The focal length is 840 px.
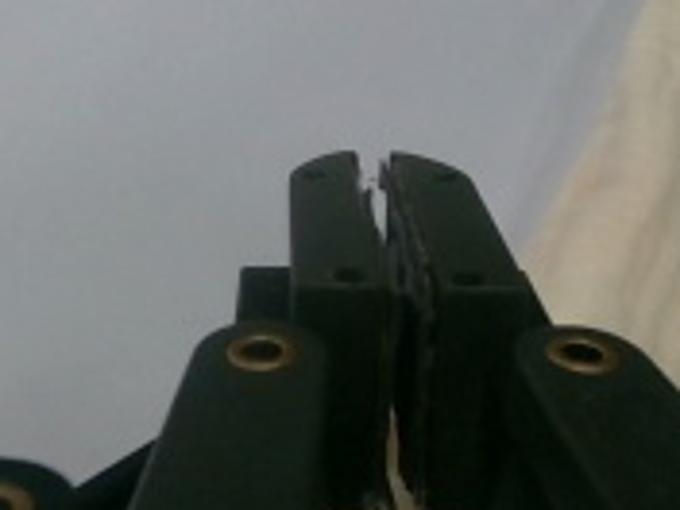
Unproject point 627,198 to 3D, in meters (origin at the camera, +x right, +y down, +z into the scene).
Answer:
(0.066, -0.013, 0.196)

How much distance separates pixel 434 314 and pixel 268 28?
0.504 ft

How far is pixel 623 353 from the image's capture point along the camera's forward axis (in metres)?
0.08

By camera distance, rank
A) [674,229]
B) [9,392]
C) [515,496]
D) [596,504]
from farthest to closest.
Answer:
[674,229] → [9,392] → [515,496] → [596,504]

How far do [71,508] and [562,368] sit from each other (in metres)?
0.04

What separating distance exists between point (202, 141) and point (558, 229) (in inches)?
3.33

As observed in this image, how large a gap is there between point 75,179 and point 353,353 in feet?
0.40

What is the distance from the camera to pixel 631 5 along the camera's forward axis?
23.6cm

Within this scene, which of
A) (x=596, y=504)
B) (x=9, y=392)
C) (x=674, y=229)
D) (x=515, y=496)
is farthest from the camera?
(x=674, y=229)

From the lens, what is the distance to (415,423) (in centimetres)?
9.1

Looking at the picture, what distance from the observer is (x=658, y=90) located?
217 millimetres

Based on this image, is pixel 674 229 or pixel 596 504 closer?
pixel 596 504

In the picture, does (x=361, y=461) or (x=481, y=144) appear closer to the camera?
(x=361, y=461)

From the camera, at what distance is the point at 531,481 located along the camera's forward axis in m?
0.08

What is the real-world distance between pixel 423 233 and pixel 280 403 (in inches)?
1.30

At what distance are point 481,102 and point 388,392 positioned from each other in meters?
0.14

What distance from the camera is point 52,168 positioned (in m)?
0.19

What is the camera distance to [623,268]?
0.18m

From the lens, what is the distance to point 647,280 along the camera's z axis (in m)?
0.18

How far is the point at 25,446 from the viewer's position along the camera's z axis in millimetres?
153

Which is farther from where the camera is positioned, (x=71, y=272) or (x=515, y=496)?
(x=71, y=272)

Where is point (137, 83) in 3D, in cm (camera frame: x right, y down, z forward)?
(-5.1, -4.3, 20.8)

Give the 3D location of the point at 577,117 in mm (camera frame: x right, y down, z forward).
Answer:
(59, -34, 210)
